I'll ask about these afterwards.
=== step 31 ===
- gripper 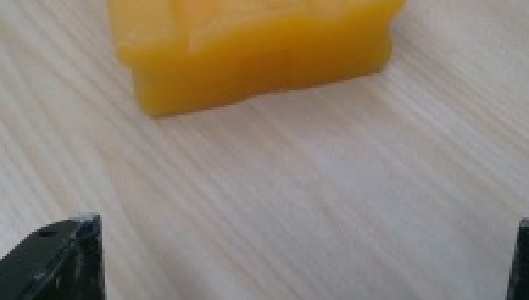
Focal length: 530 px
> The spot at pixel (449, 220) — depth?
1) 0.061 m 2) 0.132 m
2
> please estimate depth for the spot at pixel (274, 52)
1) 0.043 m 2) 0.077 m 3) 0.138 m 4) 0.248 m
3
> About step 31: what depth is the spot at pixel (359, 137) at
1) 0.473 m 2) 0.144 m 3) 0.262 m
2
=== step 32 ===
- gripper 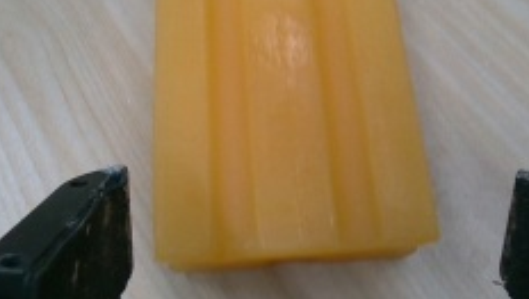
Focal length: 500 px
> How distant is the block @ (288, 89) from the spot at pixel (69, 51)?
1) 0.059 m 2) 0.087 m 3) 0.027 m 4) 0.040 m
2
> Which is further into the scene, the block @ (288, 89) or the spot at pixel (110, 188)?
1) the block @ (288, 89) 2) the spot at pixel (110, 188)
1
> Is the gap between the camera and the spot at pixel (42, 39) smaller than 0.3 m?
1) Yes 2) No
1
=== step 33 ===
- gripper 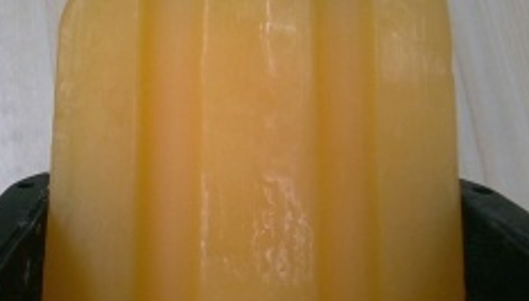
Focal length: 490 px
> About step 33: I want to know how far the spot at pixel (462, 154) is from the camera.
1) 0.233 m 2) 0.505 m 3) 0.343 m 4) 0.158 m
1
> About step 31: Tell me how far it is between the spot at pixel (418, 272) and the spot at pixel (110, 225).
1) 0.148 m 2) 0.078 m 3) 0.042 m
2
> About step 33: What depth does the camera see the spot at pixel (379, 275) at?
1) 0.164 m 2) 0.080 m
2
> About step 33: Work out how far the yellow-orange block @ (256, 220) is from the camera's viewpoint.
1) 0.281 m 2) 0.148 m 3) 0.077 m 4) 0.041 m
3
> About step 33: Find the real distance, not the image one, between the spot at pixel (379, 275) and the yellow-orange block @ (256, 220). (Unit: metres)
0.021 m
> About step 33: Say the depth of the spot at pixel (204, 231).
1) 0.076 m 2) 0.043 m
1
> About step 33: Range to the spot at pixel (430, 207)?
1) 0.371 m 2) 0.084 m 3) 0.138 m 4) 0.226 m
2
